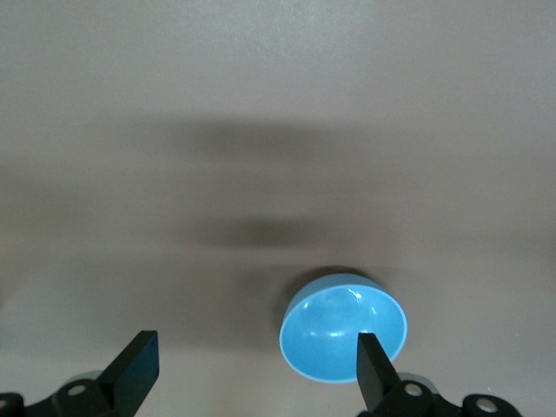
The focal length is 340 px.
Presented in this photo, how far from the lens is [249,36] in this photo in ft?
0.945

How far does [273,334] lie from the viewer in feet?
1.363

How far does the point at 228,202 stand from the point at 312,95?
13.3 cm

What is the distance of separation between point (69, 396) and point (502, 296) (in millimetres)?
449

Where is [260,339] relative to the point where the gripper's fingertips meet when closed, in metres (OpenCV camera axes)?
(-0.015, 0.096, 0.254)

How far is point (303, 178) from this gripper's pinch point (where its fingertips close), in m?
0.201

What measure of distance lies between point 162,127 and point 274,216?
0.140m

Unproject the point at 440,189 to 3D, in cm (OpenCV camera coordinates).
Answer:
(16.5, -2.3, 34.6)

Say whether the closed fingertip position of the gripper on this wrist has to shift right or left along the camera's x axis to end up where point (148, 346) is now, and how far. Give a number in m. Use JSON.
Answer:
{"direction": "left", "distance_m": 0.044}

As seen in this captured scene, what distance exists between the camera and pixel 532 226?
0.365 meters

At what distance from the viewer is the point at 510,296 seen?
0.401 meters

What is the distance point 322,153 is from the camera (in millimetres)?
328

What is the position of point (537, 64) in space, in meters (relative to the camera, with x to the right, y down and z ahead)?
(0.231, -0.133, 0.301)

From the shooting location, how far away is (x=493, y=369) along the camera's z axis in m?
0.448

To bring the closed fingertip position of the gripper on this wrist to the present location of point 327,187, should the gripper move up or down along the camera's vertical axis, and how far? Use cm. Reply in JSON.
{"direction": "up", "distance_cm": 8.8}

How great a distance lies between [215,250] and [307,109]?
0.575 ft

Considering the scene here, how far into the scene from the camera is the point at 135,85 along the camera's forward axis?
0.301 m

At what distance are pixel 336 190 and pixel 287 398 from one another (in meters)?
0.305

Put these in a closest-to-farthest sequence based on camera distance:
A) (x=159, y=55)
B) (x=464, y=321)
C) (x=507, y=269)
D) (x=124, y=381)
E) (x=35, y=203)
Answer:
(x=124, y=381) → (x=159, y=55) → (x=35, y=203) → (x=507, y=269) → (x=464, y=321)

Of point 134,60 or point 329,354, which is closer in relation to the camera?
point 134,60

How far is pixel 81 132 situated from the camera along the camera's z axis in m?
0.315

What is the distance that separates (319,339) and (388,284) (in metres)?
0.103

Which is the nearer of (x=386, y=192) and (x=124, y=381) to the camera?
(x=124, y=381)

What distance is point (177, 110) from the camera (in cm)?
31.0

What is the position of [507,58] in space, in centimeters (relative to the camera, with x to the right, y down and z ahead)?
(20.3, -13.8, 29.9)

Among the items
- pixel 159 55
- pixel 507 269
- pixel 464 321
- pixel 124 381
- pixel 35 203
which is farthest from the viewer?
pixel 464 321

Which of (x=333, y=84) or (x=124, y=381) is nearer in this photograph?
(x=124, y=381)
